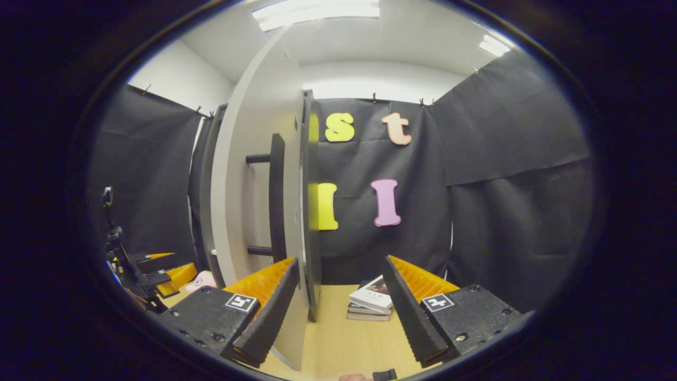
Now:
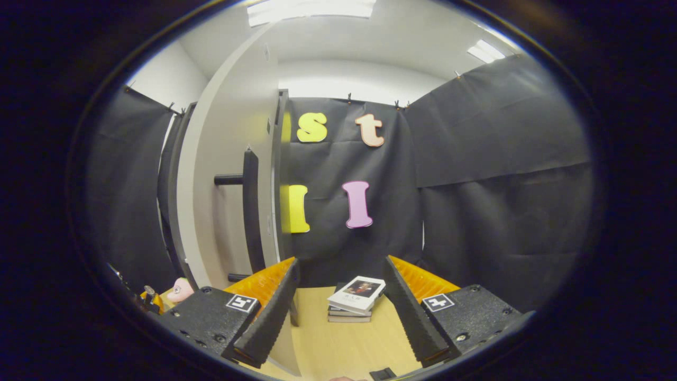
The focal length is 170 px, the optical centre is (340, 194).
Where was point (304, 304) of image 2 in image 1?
[326, 300]
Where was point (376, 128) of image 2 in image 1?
[403, 126]
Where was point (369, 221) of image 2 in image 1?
[397, 219]
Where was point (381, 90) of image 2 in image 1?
[405, 89]
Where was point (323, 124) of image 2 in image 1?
[350, 123]
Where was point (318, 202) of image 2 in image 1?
[347, 200]
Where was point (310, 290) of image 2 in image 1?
[333, 287]
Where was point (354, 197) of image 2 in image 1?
[382, 195]
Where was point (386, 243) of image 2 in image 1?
[413, 242]
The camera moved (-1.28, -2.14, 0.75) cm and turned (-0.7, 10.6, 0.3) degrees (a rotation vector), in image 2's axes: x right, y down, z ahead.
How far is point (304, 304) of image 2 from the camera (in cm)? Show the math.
Same point in image 1: (326, 300)
Lens distortion: too large to triangulate
Estimated depth ≈ 54.2 cm
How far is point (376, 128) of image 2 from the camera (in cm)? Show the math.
Same point in image 1: (403, 126)
Lens distortion: too large to triangulate
Estimated depth ≈ 87.0 cm
